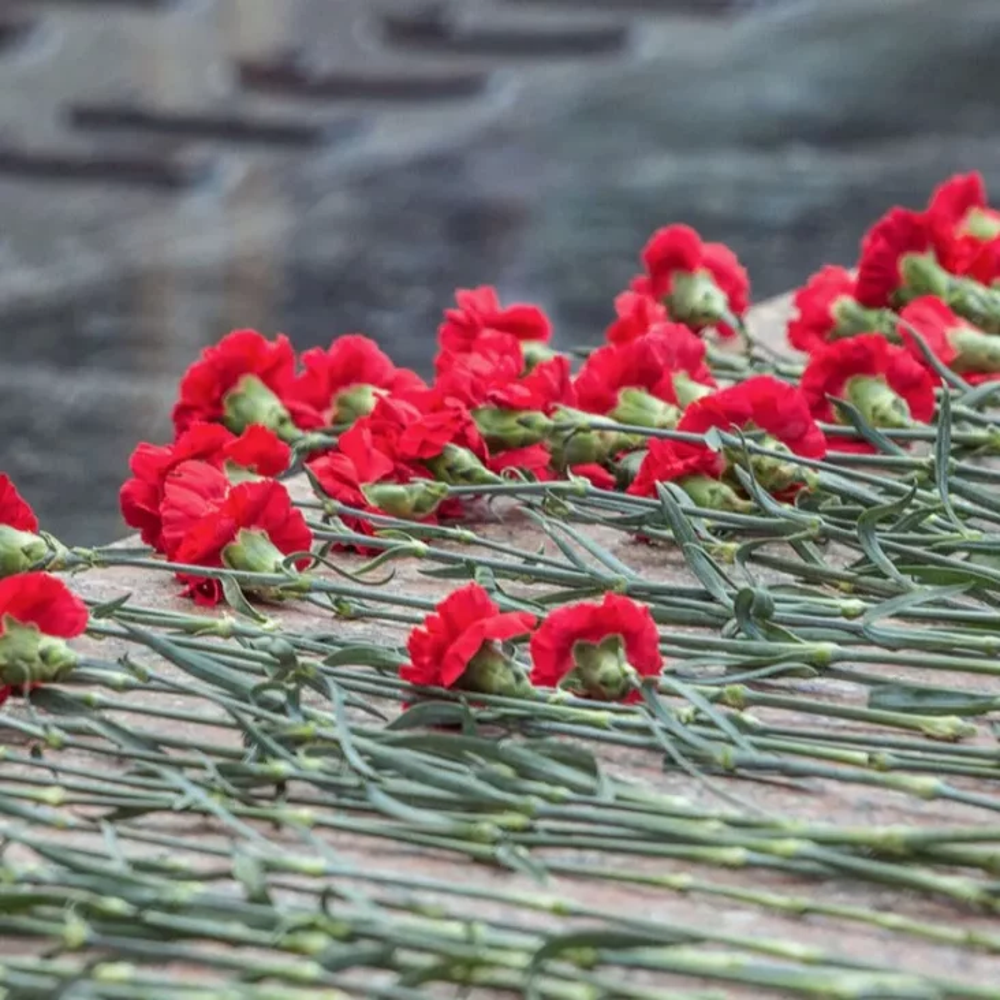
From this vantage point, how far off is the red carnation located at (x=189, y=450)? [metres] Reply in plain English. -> In camera coordinates, the red carnation located at (x=189, y=450) has a depth of 1.129 metres.
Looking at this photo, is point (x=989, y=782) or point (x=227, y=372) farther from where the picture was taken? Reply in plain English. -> Comparing point (x=227, y=372) and point (x=989, y=782), the more distant object is point (x=227, y=372).
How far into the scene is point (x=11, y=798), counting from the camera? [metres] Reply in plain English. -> Looking through the camera, point (x=11, y=798) is about 0.937 metres away.
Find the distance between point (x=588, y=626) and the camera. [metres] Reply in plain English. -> Relative to the camera, point (x=588, y=626) sits at a depth of 0.967 metres.
